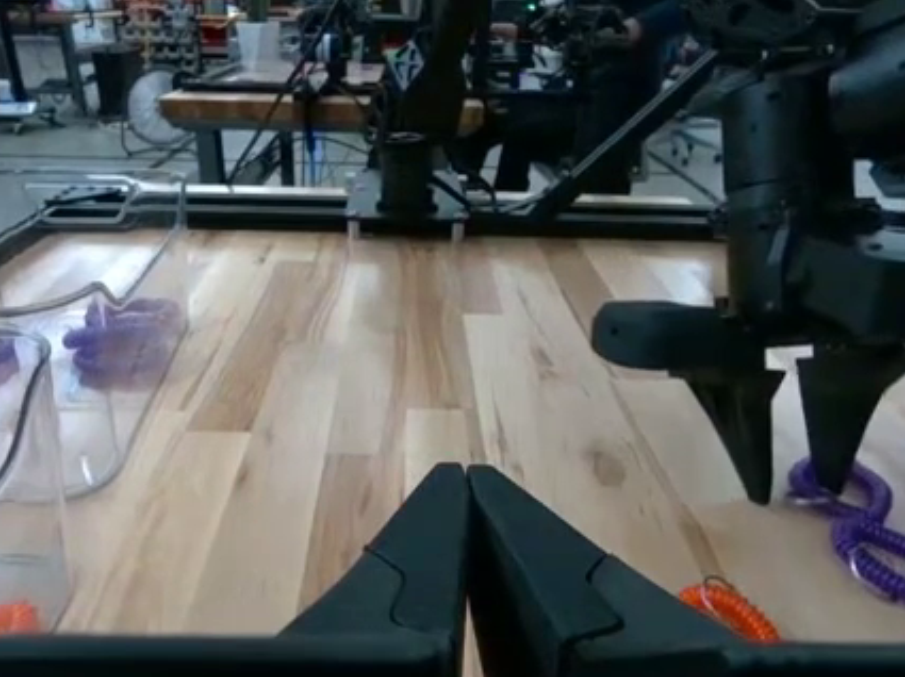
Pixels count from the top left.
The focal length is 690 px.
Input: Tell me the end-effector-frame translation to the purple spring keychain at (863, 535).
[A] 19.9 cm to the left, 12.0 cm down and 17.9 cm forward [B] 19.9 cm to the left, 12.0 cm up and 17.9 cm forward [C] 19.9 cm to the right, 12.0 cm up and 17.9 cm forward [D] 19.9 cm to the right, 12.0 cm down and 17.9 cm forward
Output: D
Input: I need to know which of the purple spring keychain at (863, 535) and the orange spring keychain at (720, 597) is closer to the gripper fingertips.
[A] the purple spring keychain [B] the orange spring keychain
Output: B
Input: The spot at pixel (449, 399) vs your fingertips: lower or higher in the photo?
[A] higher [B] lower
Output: A
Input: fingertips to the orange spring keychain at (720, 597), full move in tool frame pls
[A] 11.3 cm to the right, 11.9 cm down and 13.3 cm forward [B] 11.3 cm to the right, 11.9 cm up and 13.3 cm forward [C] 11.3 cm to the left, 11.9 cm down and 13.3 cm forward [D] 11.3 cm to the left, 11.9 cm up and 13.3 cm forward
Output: A
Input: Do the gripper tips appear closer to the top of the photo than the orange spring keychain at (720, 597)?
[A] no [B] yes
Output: B
